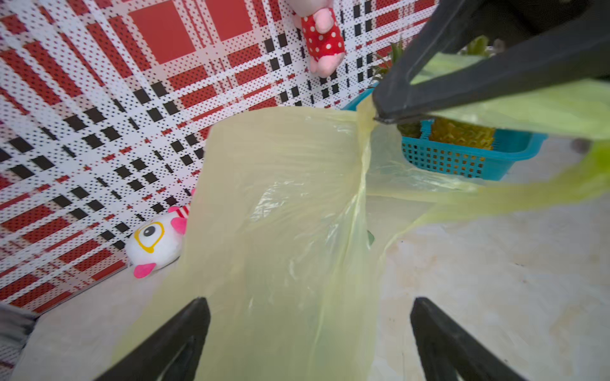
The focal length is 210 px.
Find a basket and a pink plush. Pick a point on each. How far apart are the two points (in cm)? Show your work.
Basket: pixel (435, 156), depth ≈ 36.4 cm
Pink plush: pixel (314, 19), depth ≈ 36.3 cm
Offset in the image plane ≈ 30.0 cm
Depth offset = 36.4 - 36.3 = 0.1 cm
Straight-line distance = √(offset in the image plane² + depth offset²) = √(30.0² + 0.1²) = 30.0 cm
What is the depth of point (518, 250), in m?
0.295
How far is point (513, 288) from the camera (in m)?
0.267
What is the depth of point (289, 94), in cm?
51.5
